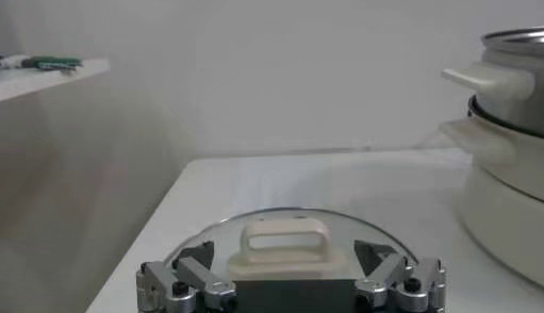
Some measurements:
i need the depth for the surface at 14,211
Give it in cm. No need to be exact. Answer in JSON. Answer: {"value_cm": 78}
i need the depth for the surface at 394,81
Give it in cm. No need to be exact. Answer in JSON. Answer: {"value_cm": 65}
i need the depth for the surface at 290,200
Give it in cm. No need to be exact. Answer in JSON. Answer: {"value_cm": 52}
